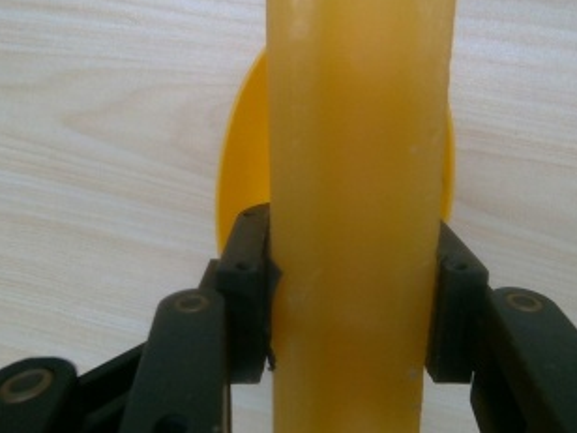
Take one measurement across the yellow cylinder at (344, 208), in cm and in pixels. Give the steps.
Physical size ≈ 3.1 cm
Opposite edges: (272, 208), (441, 208)
Size in pixels = 441 - 272 = 169 px
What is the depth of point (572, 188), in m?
0.177
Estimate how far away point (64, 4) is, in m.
0.188
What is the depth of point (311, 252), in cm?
7.5
